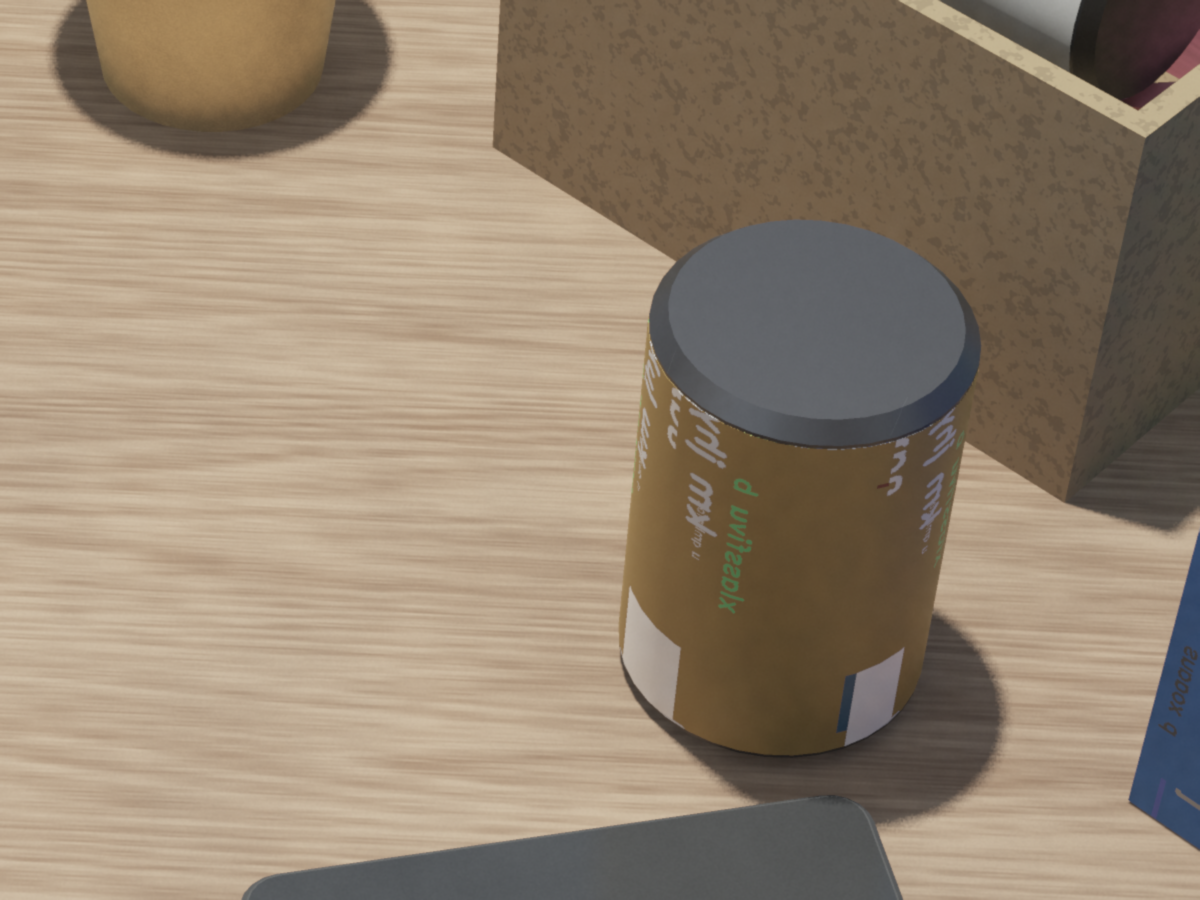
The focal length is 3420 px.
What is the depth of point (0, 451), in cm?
86.4
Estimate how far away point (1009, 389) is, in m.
0.87
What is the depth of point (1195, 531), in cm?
87.1
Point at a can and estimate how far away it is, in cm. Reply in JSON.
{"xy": [793, 484], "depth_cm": 73.9}
